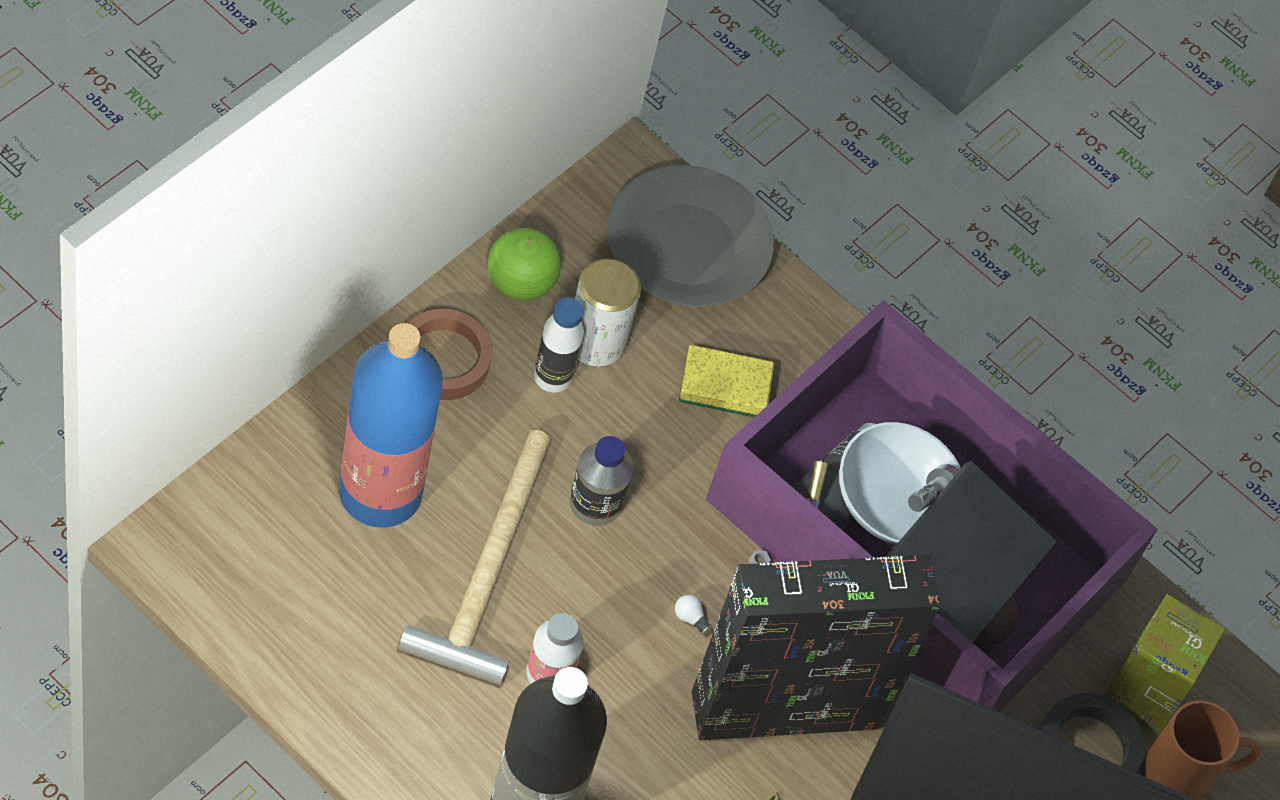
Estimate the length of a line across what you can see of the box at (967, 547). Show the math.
Physical size ≈ 12.6 cm
Edges: (924, 511), (1016, 589)
Size in pixels = √((1016 - 924)² + (589 - 511)²) = 121 px
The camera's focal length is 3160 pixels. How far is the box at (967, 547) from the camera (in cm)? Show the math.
Depth = focal length × physical size / size in pixels = 3160 × 12.6 / 121 = 329.1 cm
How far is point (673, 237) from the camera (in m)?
3.516
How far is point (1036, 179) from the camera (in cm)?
465.1
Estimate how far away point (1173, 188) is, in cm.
467.9
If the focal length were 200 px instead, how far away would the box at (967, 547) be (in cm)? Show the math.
Depth = focal length × physical size / size in pixels = 200 × 12.6 / 121 = 20.8 cm
